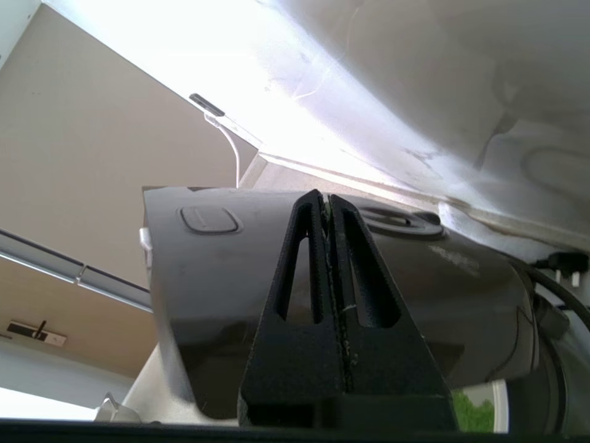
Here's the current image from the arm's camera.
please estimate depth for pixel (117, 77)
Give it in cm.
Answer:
approximately 109.5 cm
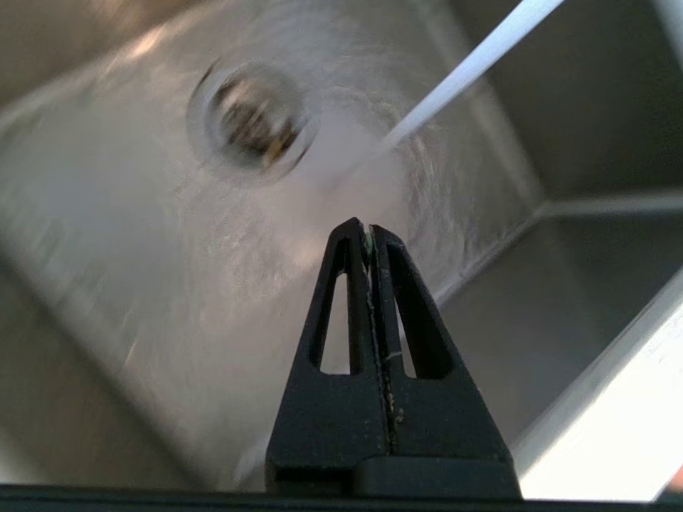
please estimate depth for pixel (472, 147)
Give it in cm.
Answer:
approximately 52.0 cm
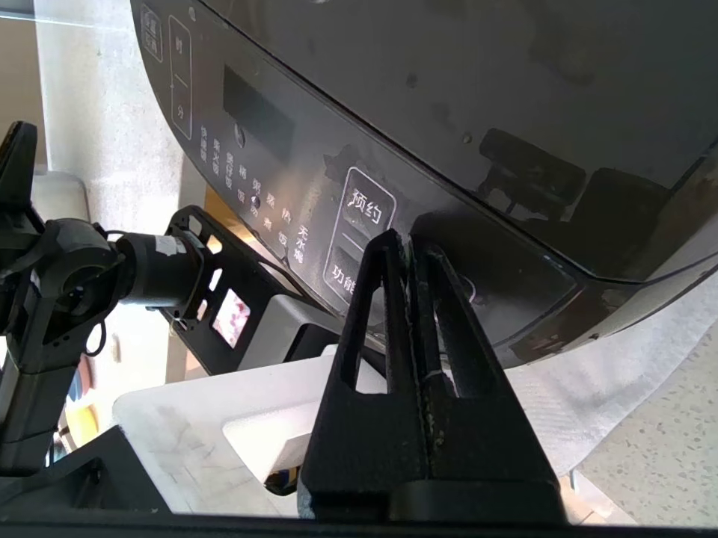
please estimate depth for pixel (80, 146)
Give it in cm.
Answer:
approximately 88.9 cm
